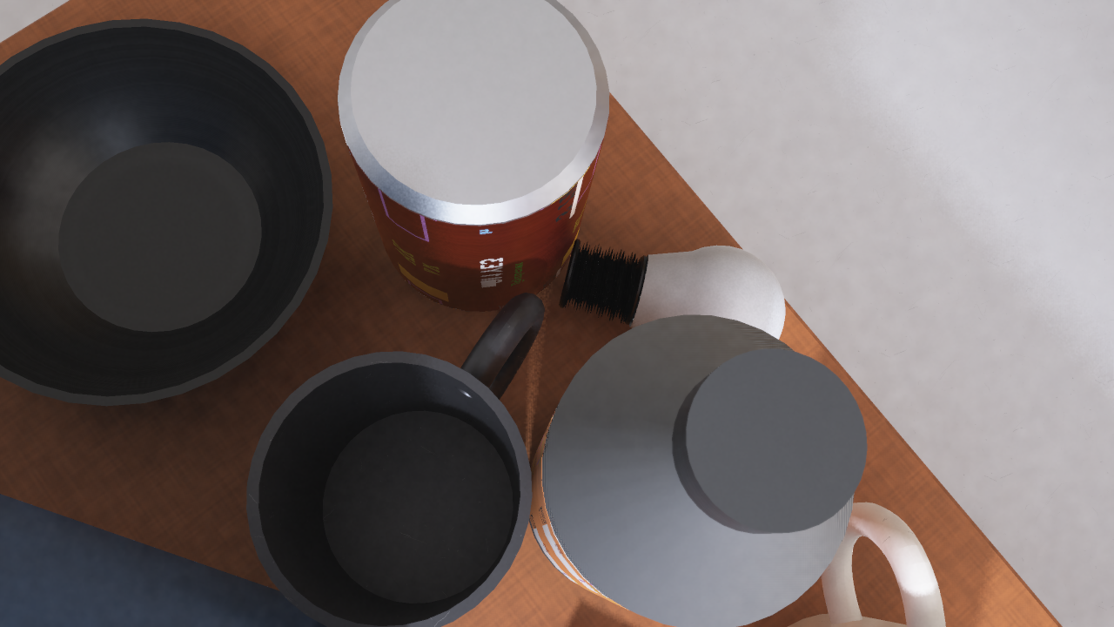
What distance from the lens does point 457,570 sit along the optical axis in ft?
1.121

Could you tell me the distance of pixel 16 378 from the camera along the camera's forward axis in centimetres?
31.3

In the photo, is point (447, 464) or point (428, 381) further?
point (447, 464)

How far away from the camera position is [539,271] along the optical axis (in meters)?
0.332

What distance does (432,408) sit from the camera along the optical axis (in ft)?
1.134

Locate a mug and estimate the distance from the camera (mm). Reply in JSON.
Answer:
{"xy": [397, 482], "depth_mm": 347}

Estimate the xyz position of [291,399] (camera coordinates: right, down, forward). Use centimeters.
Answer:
(-6.8, 2.2, 25.6)

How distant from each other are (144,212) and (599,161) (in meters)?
0.169

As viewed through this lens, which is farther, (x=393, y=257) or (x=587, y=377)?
(x=393, y=257)

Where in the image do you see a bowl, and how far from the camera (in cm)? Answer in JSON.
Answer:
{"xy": [150, 210], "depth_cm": 36.4}

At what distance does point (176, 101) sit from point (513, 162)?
165 millimetres

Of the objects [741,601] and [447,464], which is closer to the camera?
[741,601]

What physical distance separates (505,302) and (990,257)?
896 mm

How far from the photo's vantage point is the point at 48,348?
334 millimetres

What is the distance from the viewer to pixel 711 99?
3.671ft

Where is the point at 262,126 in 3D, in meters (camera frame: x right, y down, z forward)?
(-0.106, -0.067, 0.358)

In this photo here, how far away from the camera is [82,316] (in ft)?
1.150

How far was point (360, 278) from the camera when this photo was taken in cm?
36.7

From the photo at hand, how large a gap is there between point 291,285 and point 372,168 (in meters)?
0.091
